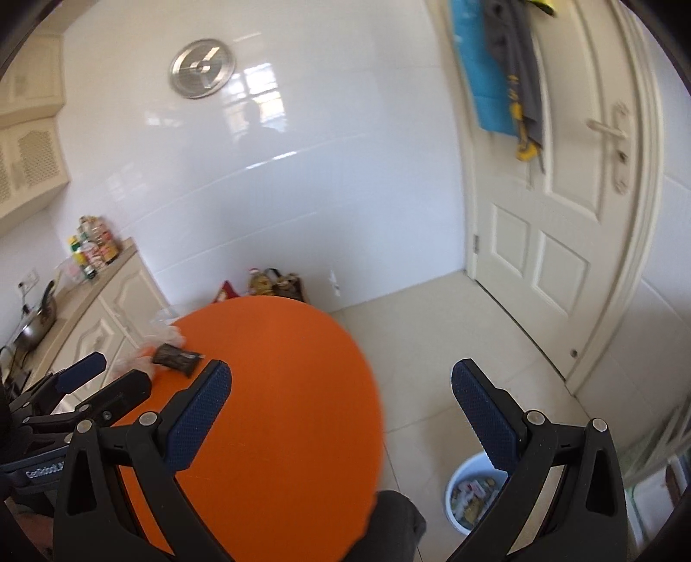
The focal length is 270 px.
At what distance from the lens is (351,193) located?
3.635 feet

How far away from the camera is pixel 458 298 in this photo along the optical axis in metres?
1.292

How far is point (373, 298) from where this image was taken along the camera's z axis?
1440mm

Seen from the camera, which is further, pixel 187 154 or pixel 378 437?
pixel 187 154

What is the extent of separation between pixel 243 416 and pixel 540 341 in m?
1.152

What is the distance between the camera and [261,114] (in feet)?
2.820

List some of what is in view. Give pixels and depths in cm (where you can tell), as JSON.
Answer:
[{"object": "wrapper", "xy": [177, 358], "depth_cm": 36.9}, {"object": "pan", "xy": [39, 322]}, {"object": "white trash bin", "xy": [473, 493], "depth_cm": 52.1}]

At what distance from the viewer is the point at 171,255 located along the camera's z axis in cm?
108.5

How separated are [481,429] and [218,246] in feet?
3.999

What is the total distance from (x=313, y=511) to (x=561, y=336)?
40.99 inches

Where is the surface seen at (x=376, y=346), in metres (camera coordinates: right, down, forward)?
(0.178, 0.277, 1.186)

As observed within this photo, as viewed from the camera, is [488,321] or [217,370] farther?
[488,321]

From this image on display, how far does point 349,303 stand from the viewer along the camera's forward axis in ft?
4.680

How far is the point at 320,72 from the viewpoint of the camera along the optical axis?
2.626ft

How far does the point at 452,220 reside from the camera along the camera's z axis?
1264mm

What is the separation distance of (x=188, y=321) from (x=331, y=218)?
32.01 inches

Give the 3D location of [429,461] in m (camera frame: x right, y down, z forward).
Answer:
(0.303, 0.583, 0.701)

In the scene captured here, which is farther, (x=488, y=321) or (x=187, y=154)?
(x=488, y=321)
